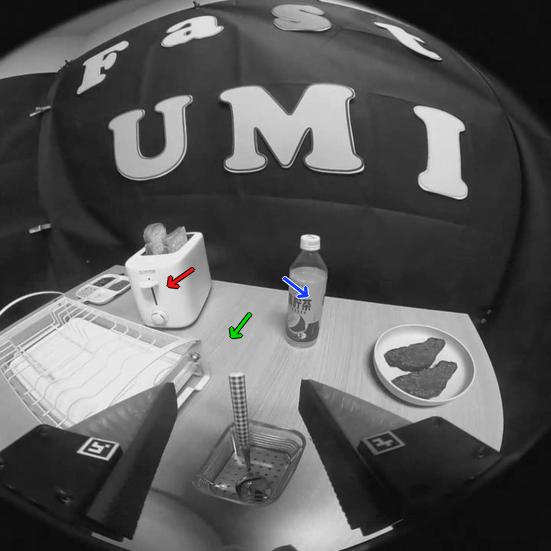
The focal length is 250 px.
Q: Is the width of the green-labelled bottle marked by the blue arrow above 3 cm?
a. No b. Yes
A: b
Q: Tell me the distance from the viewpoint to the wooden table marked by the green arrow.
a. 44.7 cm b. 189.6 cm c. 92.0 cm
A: a
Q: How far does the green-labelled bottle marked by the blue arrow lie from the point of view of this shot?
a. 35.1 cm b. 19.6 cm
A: a
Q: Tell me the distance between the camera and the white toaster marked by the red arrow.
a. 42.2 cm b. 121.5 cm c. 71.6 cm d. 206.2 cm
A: a
